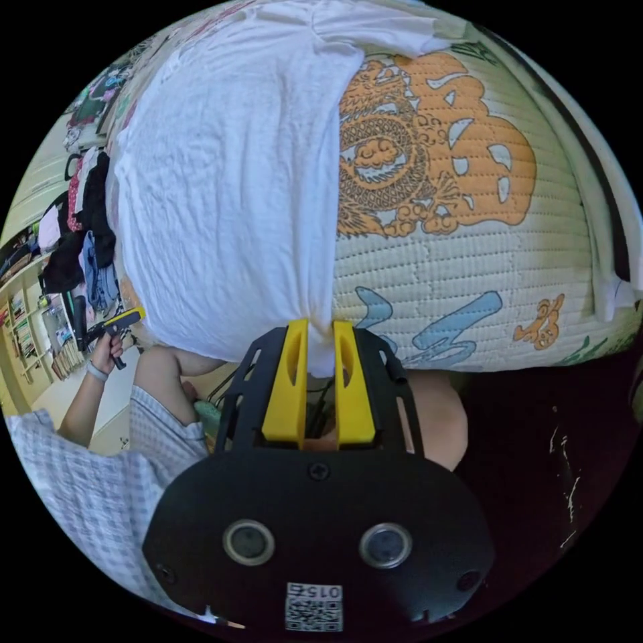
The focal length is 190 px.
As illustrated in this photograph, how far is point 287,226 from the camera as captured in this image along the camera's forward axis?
0.477ft

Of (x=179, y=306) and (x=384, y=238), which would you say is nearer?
(x=384, y=238)

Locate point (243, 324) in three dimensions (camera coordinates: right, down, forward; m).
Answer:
(-0.093, -0.003, 0.224)

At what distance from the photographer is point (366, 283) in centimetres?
14.1

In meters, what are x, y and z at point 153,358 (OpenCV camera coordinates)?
(-0.474, 0.089, 0.414)

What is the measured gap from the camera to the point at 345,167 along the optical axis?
0.358ft

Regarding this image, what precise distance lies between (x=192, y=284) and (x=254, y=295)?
0.386 feet

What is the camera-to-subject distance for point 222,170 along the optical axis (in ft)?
0.46

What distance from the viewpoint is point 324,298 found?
159 mm

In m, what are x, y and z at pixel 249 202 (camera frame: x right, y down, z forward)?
(-0.064, -0.115, 0.146)

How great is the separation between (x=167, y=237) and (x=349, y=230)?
262mm

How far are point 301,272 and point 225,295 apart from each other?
0.11 meters

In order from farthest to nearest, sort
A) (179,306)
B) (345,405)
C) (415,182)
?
(179,306)
(415,182)
(345,405)

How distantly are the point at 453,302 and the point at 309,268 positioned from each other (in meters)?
0.12

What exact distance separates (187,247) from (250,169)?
0.14 meters

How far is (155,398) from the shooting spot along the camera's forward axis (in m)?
0.36

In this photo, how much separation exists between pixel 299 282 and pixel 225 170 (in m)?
0.14

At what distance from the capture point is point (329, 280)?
15.1cm

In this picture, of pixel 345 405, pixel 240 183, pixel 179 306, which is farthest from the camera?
pixel 179 306

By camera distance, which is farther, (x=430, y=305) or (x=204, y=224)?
(x=204, y=224)

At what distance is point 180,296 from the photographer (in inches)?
9.94

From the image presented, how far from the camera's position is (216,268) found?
0.652 ft
